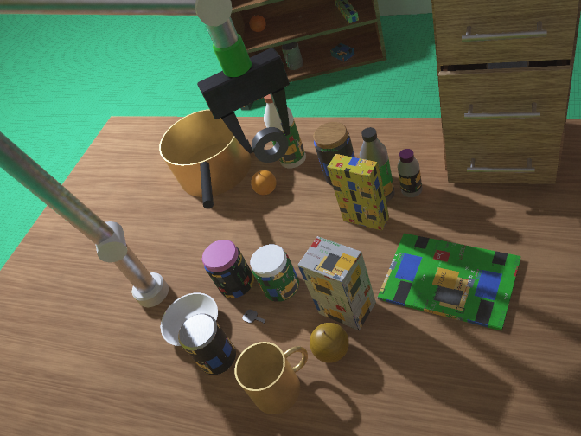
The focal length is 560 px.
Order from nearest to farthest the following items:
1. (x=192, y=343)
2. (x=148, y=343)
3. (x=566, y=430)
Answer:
1. (x=566, y=430)
2. (x=192, y=343)
3. (x=148, y=343)

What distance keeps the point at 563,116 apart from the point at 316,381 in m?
0.66

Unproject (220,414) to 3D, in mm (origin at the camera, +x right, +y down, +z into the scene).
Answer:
(-127, 356, 1025)

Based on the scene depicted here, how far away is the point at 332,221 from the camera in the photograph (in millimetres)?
1249

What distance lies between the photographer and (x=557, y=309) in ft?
3.20

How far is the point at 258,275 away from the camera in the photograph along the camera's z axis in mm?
1087

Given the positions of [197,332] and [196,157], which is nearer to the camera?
[197,332]

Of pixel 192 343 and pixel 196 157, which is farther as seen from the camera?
pixel 196 157

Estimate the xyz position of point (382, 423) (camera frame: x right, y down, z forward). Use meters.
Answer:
(0.154, 0.344, 0.933)

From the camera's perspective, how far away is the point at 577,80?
7.209ft

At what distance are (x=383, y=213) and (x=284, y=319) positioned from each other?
303 millimetres

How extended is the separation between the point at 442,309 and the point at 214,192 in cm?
63.9

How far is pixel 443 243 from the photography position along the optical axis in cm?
112.0

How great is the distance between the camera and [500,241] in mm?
1097

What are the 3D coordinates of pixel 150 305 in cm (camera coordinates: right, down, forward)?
(-29.7, 18.8, 122.1)

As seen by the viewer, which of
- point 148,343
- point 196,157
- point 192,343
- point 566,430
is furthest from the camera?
point 196,157

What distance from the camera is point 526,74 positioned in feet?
3.10

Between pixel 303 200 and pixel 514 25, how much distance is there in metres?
0.60

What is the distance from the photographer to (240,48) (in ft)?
3.01

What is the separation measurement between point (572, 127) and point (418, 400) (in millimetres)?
730

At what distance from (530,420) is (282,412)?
1.361 ft

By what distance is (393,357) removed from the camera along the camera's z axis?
100.2cm
